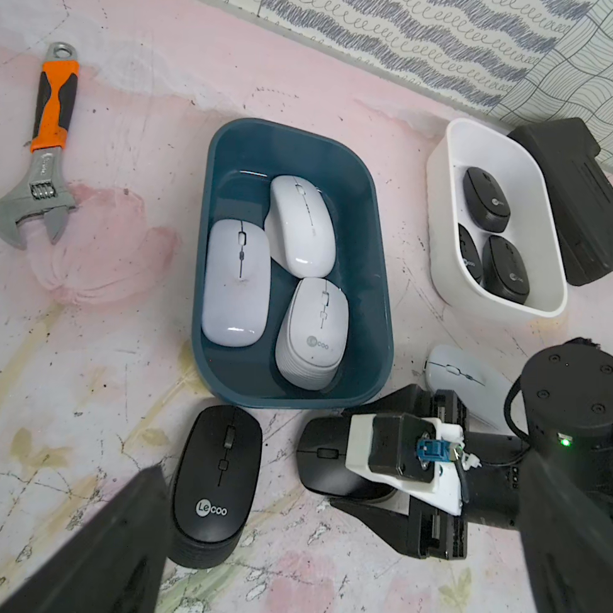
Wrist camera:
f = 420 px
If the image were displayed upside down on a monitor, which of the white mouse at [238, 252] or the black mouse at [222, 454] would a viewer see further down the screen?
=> the white mouse
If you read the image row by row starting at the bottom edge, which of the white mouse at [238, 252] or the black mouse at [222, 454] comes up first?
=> the black mouse
